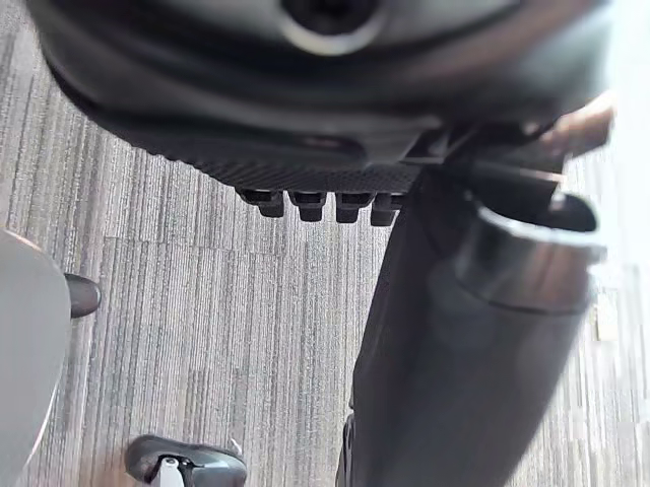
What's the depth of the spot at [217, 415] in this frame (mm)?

532

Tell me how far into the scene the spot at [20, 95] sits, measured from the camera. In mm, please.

469

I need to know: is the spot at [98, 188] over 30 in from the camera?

no

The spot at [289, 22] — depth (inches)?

1.4

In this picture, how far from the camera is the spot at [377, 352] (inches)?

2.5

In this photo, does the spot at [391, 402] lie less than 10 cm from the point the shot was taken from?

yes

